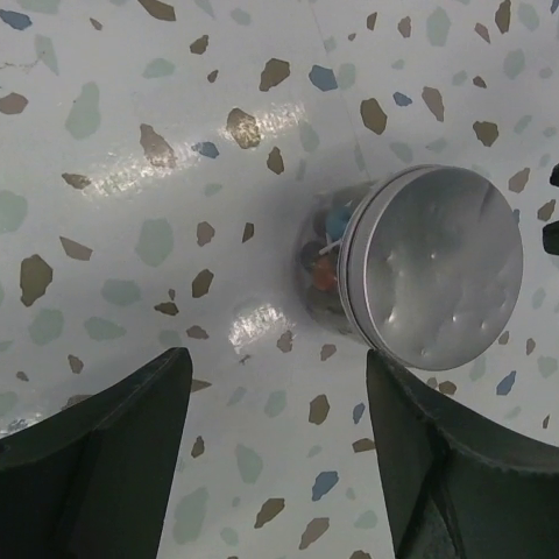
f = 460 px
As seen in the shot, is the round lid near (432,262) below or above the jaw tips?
above

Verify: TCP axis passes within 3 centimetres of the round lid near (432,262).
no

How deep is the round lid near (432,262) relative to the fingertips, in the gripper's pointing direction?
4.2 centimetres

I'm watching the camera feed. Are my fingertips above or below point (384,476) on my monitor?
above

